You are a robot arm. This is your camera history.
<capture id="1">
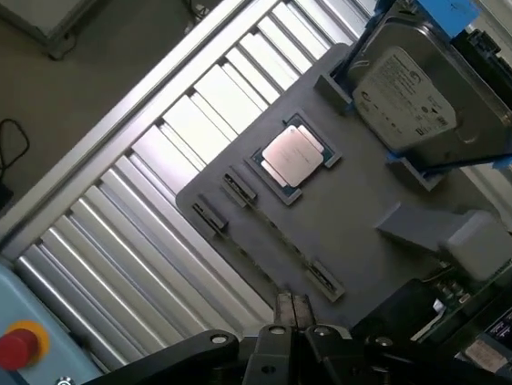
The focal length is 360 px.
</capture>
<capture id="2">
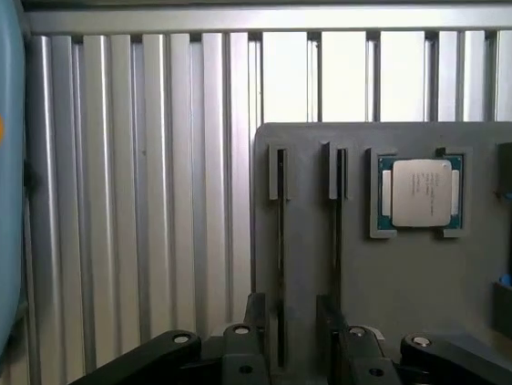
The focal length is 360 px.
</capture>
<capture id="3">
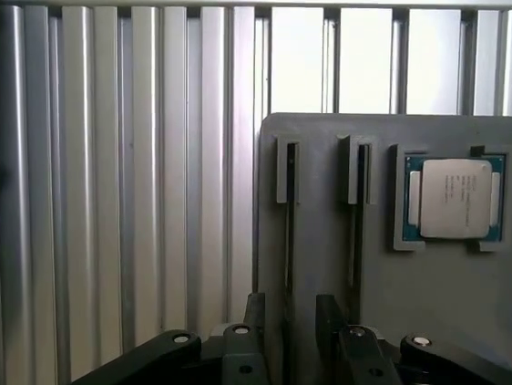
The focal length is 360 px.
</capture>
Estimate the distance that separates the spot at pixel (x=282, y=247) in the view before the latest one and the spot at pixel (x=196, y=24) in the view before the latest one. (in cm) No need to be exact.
Around 16 centimeters, point to point.
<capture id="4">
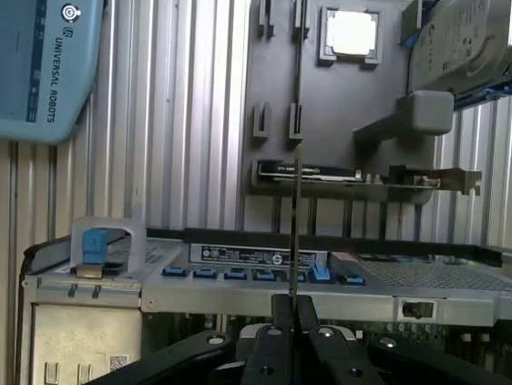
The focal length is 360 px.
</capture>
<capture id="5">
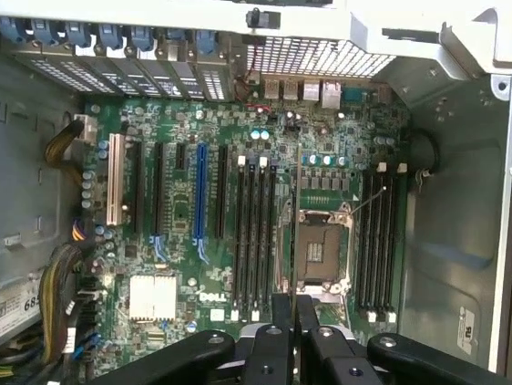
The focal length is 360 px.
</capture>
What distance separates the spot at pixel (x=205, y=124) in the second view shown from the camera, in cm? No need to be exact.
Close to 25 centimeters.
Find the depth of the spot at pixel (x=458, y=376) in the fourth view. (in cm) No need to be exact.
8 centimeters from the camera.
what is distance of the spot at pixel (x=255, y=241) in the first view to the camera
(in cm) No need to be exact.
The camera is 32 centimeters from the spot at pixel (x=255, y=241) in the first view.
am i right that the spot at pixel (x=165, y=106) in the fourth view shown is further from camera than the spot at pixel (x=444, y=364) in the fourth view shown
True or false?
True.
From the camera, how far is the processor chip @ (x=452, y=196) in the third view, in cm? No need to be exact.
Maybe 19 centimeters.
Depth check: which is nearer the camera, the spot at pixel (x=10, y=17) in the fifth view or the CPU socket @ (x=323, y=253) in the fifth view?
Looks like the spot at pixel (x=10, y=17) in the fifth view.
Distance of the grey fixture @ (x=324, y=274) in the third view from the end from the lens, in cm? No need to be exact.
About 20 centimeters from the camera.
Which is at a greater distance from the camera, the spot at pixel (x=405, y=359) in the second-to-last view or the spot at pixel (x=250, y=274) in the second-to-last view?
It's the spot at pixel (x=250, y=274) in the second-to-last view.
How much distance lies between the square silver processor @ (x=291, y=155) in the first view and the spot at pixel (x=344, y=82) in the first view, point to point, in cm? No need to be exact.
About 7 centimeters, straight-line.
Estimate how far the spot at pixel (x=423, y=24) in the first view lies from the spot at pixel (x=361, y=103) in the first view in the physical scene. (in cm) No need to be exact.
Roughly 12 centimeters.
